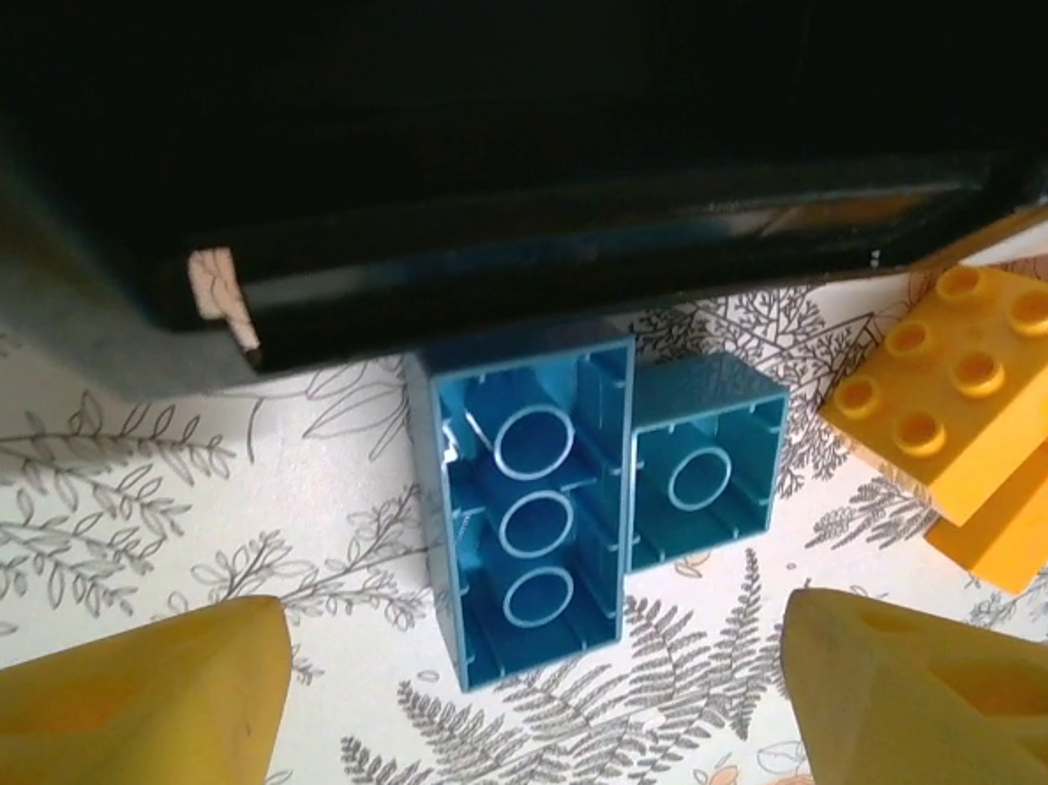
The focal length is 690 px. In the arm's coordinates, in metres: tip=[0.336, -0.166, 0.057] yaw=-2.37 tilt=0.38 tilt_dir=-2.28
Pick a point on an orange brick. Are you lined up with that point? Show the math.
Orange brick: pixel (967, 380)
Spot straight below the gripper: (489, 538)
Gap right in the picture ≈ 0.099 m
Gap up in the picture ≈ 0.011 m
Picture right, in the arm's axes = (cos(yaw), sin(yaw)) = (cos(-2.37), sin(-2.37)) = (-0.717, -0.697)
Picture up, in the arm's axes = (-sin(yaw), cos(yaw)) = (0.697, -0.717)
Move = gap right · picture right + gap up · picture up = 0.099 · (-0.717, -0.697) + 0.011 · (0.697, -0.717) = (-0.063, -0.077) m
New position = tip + move = (0.336, -0.166) + (-0.063, -0.077) = (0.273, -0.243) m
Length of the move = √((-0.063)² + (-0.077)²) = 0.099 m
Lined up (within 0.02 m)? 0.099 ≥ 0.02, so no
